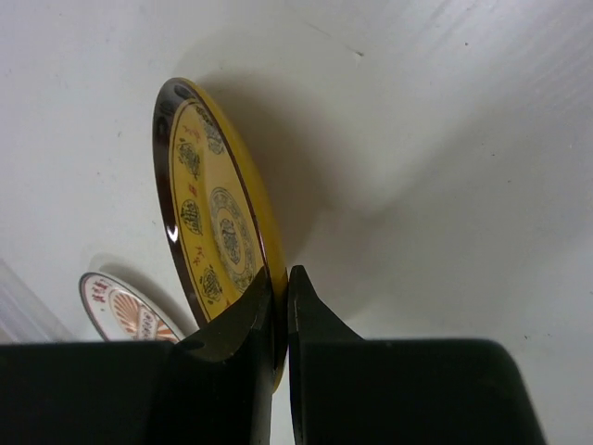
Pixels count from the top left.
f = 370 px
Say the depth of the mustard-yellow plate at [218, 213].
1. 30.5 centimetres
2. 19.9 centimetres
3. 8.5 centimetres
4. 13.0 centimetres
2.
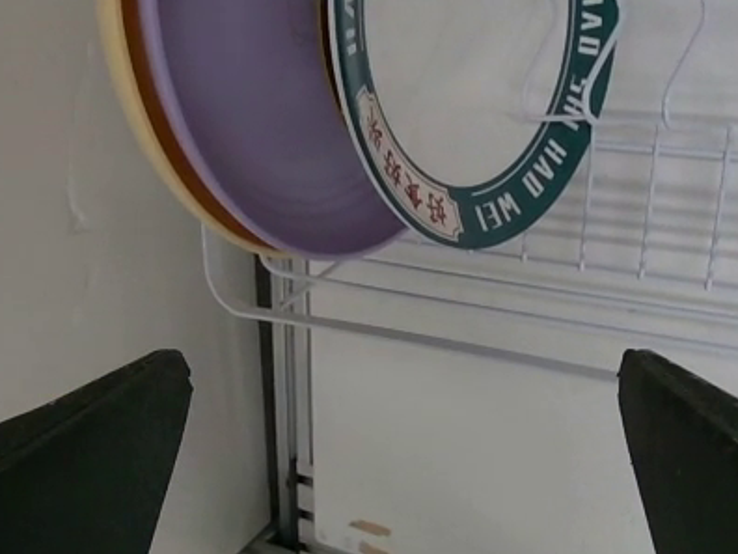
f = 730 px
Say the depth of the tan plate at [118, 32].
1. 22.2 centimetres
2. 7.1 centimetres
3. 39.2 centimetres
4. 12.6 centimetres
1.
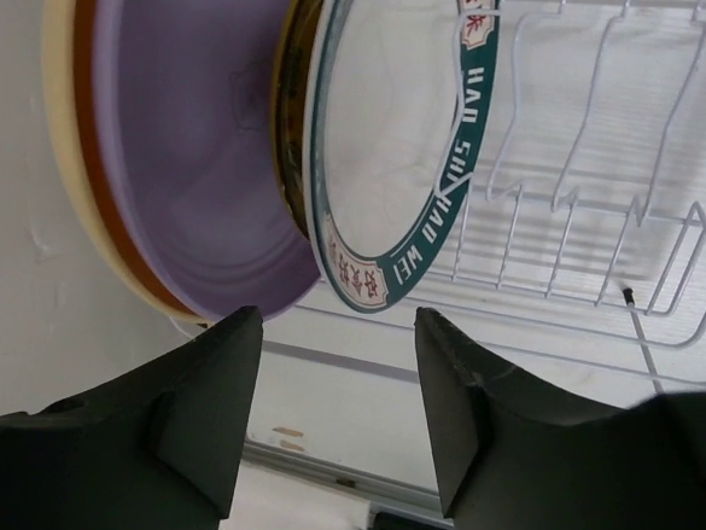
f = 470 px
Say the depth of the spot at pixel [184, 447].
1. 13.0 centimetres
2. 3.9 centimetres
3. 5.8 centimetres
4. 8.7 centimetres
4.
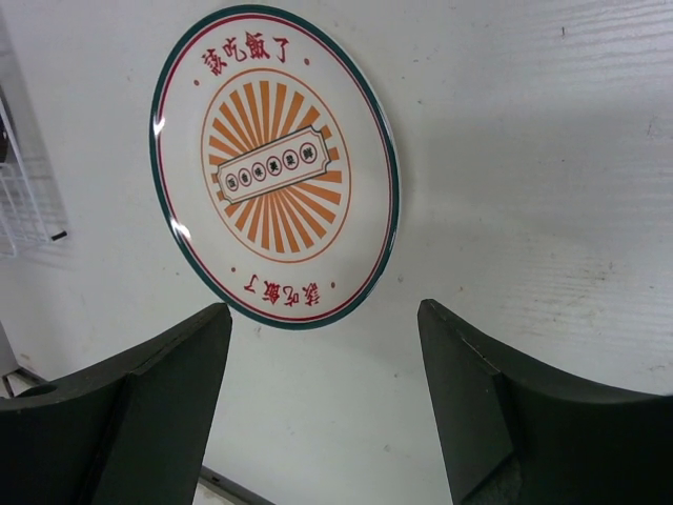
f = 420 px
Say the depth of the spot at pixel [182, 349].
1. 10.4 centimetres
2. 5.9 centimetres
1.
